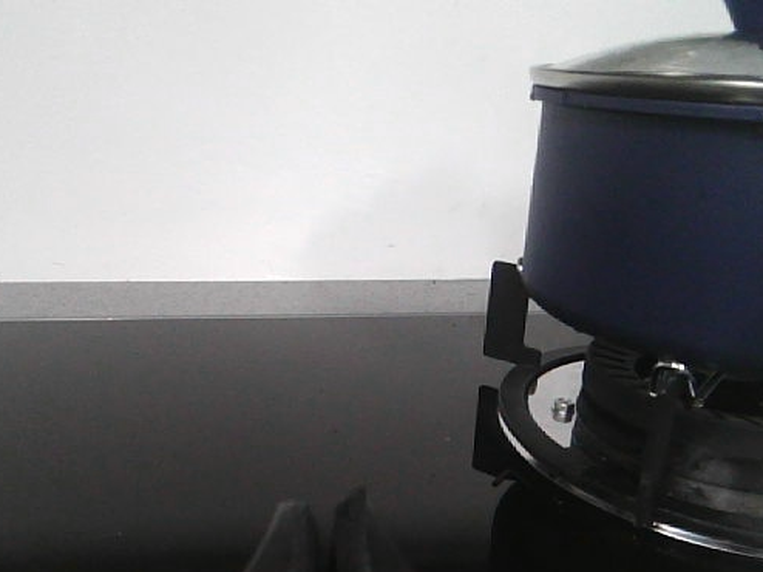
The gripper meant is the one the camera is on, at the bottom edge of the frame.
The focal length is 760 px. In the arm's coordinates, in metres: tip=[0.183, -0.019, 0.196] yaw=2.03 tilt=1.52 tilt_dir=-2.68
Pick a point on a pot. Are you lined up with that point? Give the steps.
Pot: pixel (678, 232)
Going straight down, the gripper lands: below the picture
Offset right in the picture ≈ 0.114 m
Offset up in the picture ≈ 0.143 m
Picture right, in the arm's axes = (cos(yaw), sin(yaw)) = (cos(2.03), sin(2.03)) = (-0.443, 0.896)
Picture up, in the arm's axes = (-sin(yaw), cos(yaw)) = (-0.896, -0.443)
Move = offset right × picture right + offset up × picture up = 0.114 × (-0.443, 0.896) + 0.143 × (-0.896, -0.443) = (-0.179, 0.039) m
Goal = tip + move = (0.183, -0.019) + (-0.179, 0.039) = (0.004, 0.020) m
Length of the move = √((-0.179)² + 0.039²) = 0.183 m
Lined up (within 0.02 m)? 0.183 ≥ 0.02, so no
